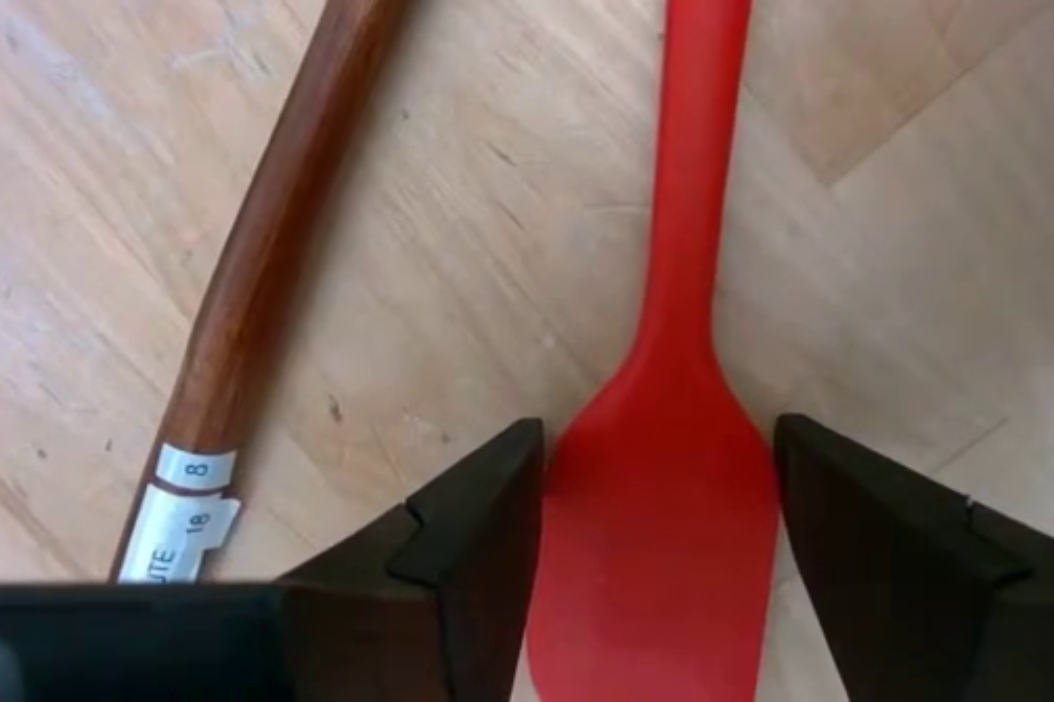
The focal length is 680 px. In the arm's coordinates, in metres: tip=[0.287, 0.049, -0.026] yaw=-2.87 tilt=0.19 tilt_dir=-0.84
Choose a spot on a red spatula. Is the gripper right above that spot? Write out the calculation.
Red spatula: pixel (656, 470)
Going straight down, the gripper lands at: (657, 447)
Gap right in the picture: about 0.000 m
Gap up in the picture: about -0.001 m
Picture right, in the arm's axes = (cos(yaw), sin(yaw)) = (cos(-2.87), sin(-2.87)) = (-0.963, -0.268)
Picture up, in the arm's axes = (-sin(yaw), cos(yaw)) = (0.268, -0.963)
Move = gap right * picture right + gap up * picture up = 0.000 * (-0.963, -0.268) + (-0.001) * (0.268, -0.963) = (0.000, 0.001) m
Goal = tip + move = (0.287, 0.049) + (0.000, 0.001) = (0.287, 0.050) m
Distance to move = sqrt(0.000^2 + 0.001^2) = 0.001 m
Lined up (within 0.02 m)? 0.001 < 0.02, so yes
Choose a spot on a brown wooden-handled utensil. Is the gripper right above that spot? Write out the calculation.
Brown wooden-handled utensil: pixel (262, 262)
Going straight down, the gripper lands at: (657, 447)
Gap right in the picture: about -0.055 m
Gap up in the picture: about 0.030 m
Picture right, in the arm's axes = (cos(yaw), sin(yaw)) = (cos(-2.87), sin(-2.87)) = (-0.963, -0.268)
Picture up, in the arm's axes = (-sin(yaw), cos(yaw)) = (0.268, -0.963)
Move = gap right * picture right + gap up * picture up = -0.055 * (-0.963, -0.268) + 0.030 * (0.268, -0.963) = (0.061, -0.014) m
Goal = tip + move = (0.287, 0.049) + (0.061, -0.014) = (0.348, 0.035) m
Distance to move = sqrt(0.061^2 + (-0.014)^2) = 0.063 m
Lined up (within 0.02 m)? 0.063 >= 0.02, so no
